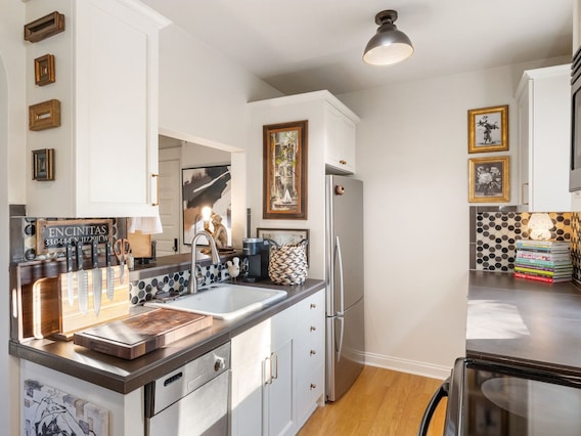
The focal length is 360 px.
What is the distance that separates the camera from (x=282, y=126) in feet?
8.92

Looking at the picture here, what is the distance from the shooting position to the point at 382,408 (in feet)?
8.37

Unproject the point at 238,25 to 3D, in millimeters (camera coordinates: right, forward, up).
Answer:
(-310, 2135, 1153)

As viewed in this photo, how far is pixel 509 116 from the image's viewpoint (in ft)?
9.16

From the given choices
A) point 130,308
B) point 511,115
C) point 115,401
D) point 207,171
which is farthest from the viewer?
point 207,171

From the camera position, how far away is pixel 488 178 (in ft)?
9.35

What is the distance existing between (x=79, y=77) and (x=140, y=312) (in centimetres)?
105

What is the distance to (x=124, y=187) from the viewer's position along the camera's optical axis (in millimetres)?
1474

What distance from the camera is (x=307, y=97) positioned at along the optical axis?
2.65 m

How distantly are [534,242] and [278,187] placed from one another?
6.19 ft

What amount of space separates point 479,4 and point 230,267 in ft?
6.89

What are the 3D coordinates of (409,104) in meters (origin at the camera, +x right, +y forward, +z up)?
(1.02, 3.11, 0.97)

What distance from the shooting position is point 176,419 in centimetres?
128

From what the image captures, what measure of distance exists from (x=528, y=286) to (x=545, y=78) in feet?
4.29

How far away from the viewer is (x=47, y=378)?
4.26 ft

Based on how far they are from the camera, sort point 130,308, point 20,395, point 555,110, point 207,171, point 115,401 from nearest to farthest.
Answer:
point 115,401
point 20,395
point 130,308
point 555,110
point 207,171

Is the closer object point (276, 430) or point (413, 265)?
point (276, 430)

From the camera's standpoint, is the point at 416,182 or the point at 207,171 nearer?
the point at 416,182

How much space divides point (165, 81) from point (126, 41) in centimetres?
59

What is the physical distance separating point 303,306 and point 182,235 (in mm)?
2441

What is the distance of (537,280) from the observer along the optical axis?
8.39 ft

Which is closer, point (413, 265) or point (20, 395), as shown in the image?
point (20, 395)

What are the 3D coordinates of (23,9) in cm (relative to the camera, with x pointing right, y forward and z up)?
(-107, 140, 83)
